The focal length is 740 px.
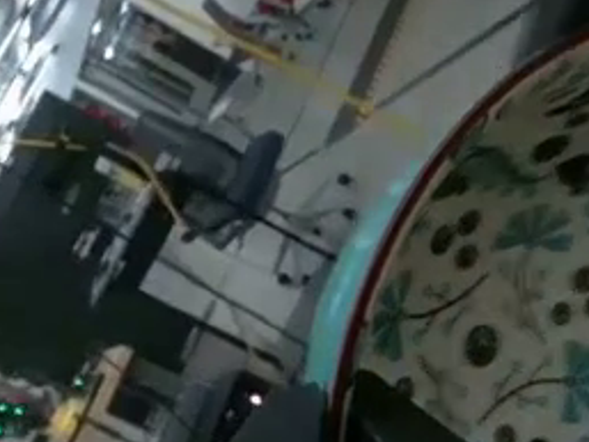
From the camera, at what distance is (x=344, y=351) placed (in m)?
0.095

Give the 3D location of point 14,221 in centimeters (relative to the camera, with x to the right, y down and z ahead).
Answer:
(-105.8, 0.1, 274.5)

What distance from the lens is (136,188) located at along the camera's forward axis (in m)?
2.835

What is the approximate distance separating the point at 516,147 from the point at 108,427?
2.711 meters

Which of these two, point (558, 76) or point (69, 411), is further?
point (69, 411)

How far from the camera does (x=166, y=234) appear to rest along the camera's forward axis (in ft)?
9.538

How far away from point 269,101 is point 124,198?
163.7 centimetres

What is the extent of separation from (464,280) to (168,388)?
2792 millimetres

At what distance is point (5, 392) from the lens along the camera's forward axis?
9.513ft

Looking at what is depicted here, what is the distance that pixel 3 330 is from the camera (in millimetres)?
2831

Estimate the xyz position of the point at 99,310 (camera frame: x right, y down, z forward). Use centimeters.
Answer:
(-77.4, 35.4, 287.9)

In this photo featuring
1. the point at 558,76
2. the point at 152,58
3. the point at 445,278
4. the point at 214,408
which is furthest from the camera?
the point at 152,58

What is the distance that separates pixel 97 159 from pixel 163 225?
1.184ft

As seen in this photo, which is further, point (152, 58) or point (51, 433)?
point (152, 58)

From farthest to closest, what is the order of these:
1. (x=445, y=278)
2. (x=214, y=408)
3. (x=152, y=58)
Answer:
(x=152, y=58) → (x=214, y=408) → (x=445, y=278)

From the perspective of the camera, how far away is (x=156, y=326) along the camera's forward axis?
2.967 meters

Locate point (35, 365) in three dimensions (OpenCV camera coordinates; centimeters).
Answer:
(-102.5, 57.0, 283.9)

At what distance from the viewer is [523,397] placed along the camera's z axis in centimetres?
15.6

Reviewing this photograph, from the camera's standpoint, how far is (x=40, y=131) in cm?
272.5

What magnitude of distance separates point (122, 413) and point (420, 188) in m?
2.752

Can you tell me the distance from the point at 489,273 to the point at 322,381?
0.062 m

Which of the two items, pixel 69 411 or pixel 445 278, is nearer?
pixel 445 278

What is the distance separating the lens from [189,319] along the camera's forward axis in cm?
302.8
